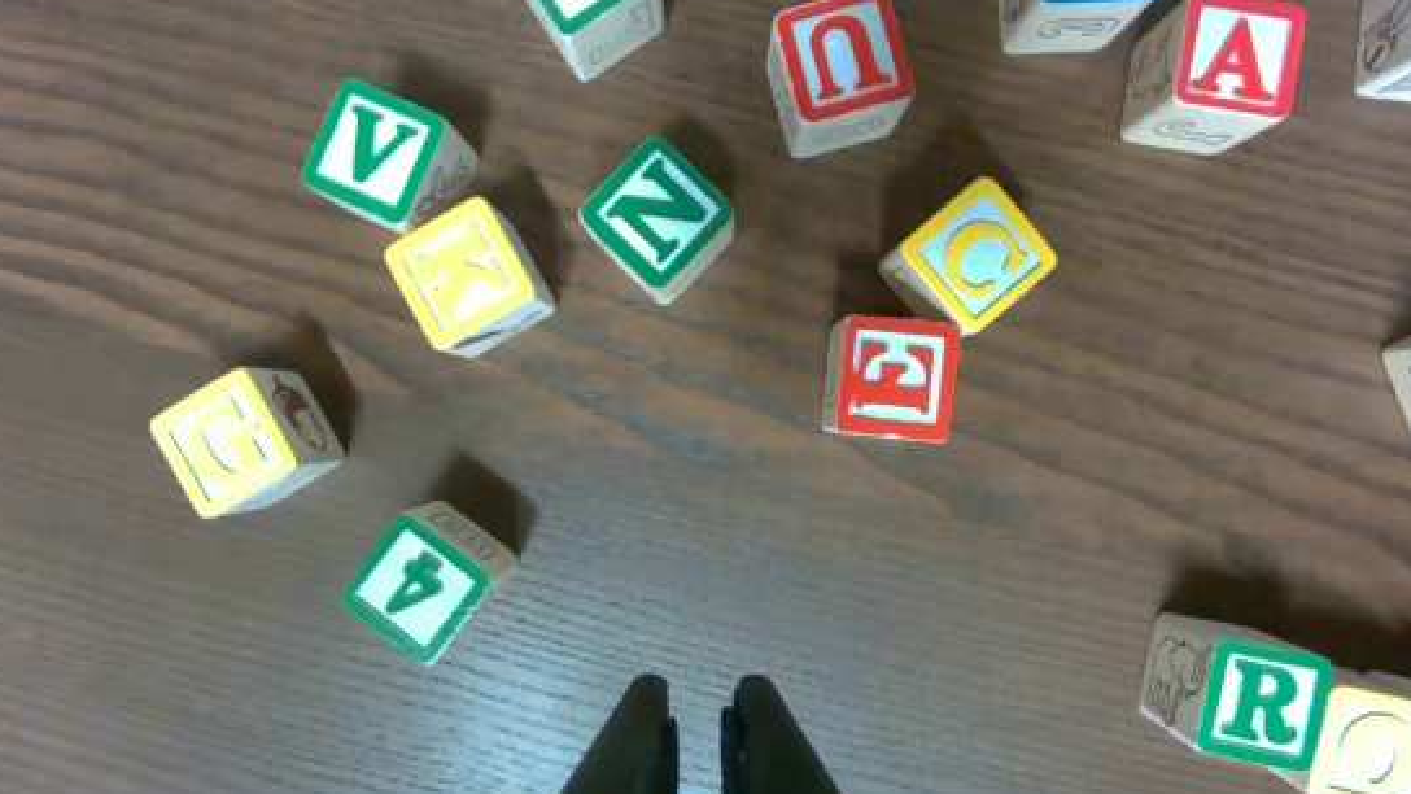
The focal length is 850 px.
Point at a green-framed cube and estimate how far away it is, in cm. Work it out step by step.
Position in the image: (654, 216)
Edge pixels: (613, 176), (706, 263)
Size in pixels = sqrt((706 - 613)^2 + (263 - 176)^2) = 127 px
True size ≈ 3.2 cm
Distance from the camera = focal length * true size / size in pixels = 850 * 3.2 / 127 = 21.4 cm
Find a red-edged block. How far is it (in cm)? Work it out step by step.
Position in the image: (890, 361)
Edge pixels: (829, 372), (955, 384)
Size in pixels = sqrt((955 - 829)^2 + (384 - 372)^2) = 127 px
True size ≈ 3.2 cm
Distance from the camera = focal length * true size / size in pixels = 850 * 3.2 / 127 = 21.4 cm
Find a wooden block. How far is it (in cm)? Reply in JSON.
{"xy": [1215, 60], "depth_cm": 20.9}
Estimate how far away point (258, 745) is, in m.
0.249
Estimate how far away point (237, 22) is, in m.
0.246
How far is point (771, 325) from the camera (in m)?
0.243
